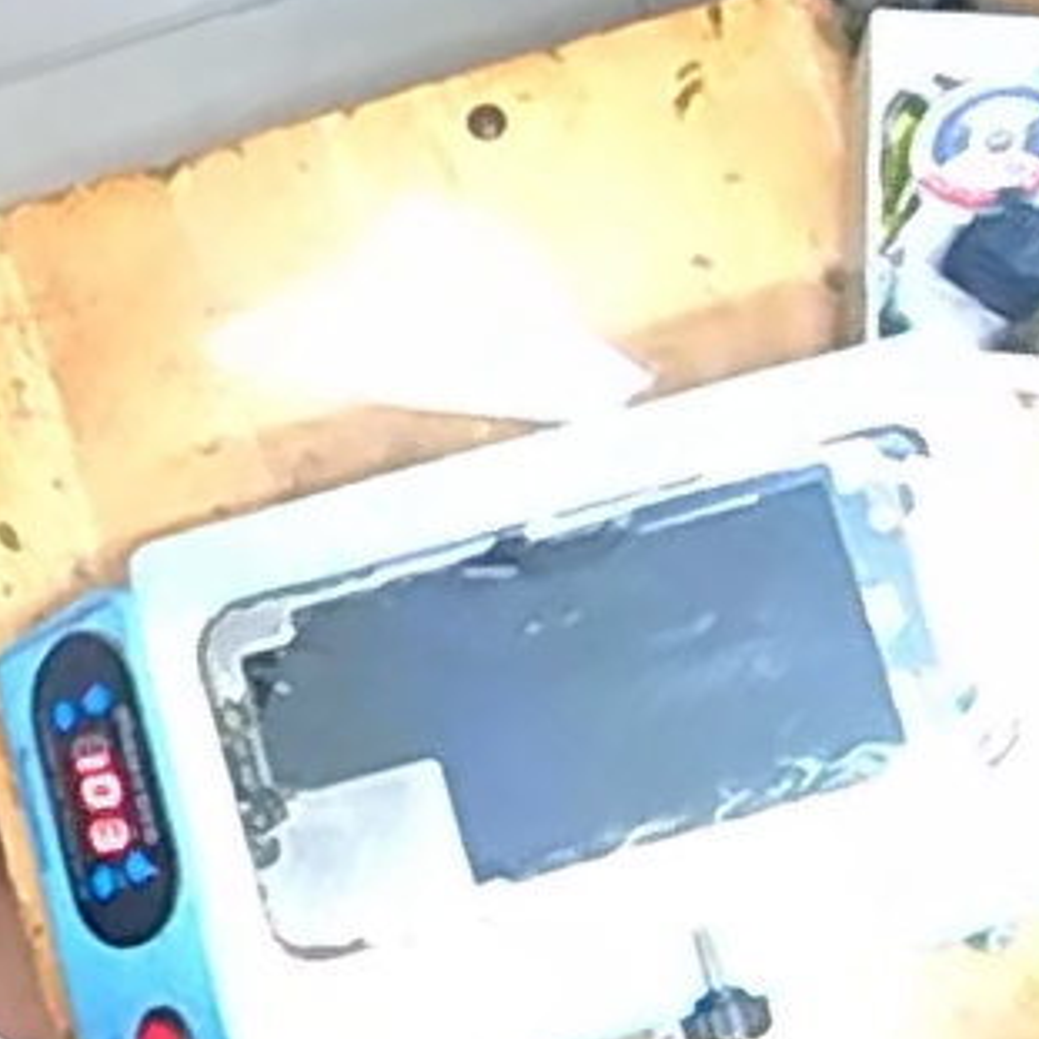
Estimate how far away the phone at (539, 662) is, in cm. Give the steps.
Opposite edges: (231, 793), (922, 607)
Actual size across the view ≈ 14.8 cm
Size in pixels = √((922 - 231)² + (793 - 607)²) = 716 px
Focal length ≈ 2080 px
Distance from the camera = focal length · actual size / size in pixels = 2080 · 14.8 / 716 = 43.0 cm
